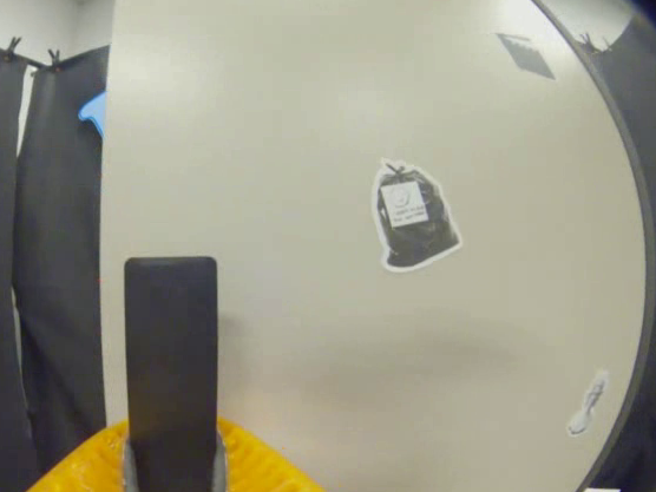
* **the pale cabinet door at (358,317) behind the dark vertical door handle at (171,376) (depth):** 6.8 cm
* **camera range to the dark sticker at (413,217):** 18.9 cm
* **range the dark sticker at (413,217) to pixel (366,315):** 5.9 cm
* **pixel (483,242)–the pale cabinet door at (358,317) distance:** 8.2 cm
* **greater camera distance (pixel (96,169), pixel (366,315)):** Pixel (96,169)
